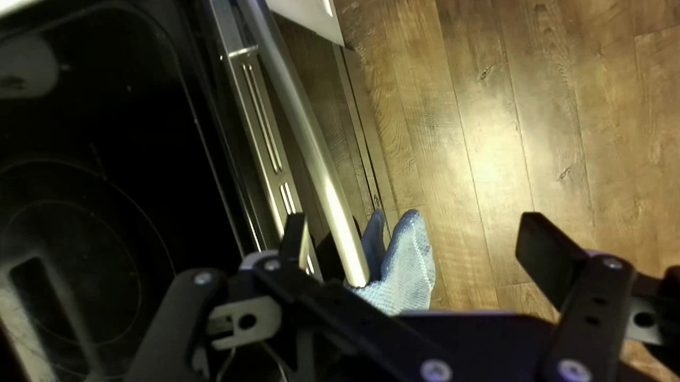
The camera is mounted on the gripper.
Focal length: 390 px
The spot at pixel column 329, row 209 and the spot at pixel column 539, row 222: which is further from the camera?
the spot at pixel column 329, row 209
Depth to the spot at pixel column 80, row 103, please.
The spot at pixel column 80, row 103 sits about 32.0 centimetres away.
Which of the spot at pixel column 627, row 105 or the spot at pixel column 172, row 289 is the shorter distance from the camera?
The spot at pixel column 172, row 289, by the look of it.
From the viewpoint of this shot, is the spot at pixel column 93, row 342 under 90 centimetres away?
yes
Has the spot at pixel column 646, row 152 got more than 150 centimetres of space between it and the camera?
no
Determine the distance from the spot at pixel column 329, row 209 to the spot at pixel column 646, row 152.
110.0 centimetres or so.
